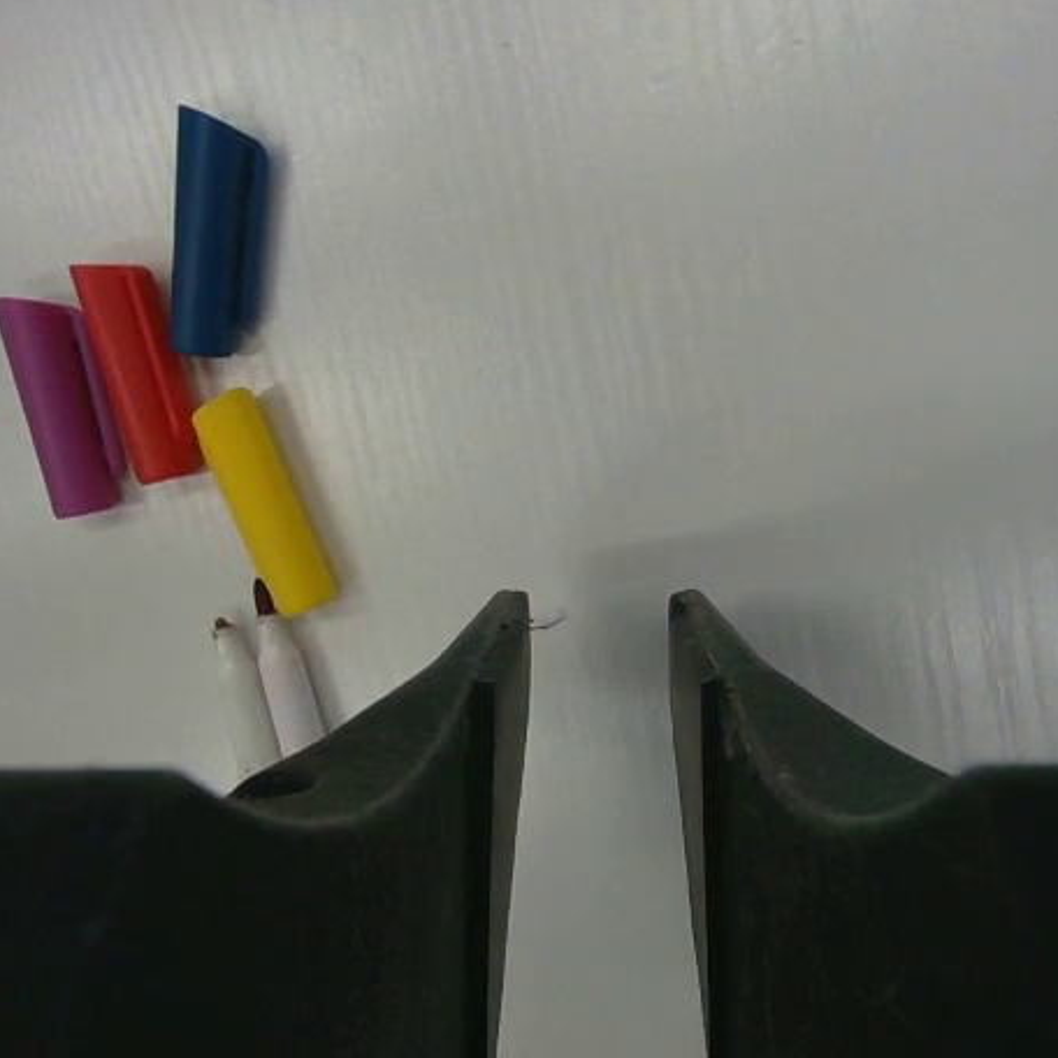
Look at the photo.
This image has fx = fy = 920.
Input: Is pulling the blue cap near (221, 163) to the left in the photo a way to move it away from the magenta cap near (61, 386)?
Output: no
Input: Would the left-right distance between the blue cap near (221, 163) and the magenta cap near (61, 386) start shrinking if the blue cap near (221, 163) rolled toward the left of the picture?
Output: yes
Input: Cutting away the image from the bottom up, is the magenta cap near (61, 386) gone before the blue cap near (221, 163)?
Output: yes
Input: Which half of the photo should I crop off to keep the red cap near (121, 314), right or left?
Output: right
Input: After exchanging the two side halves of this picture, would the right half contain the red cap near (121, 314)?
Output: yes
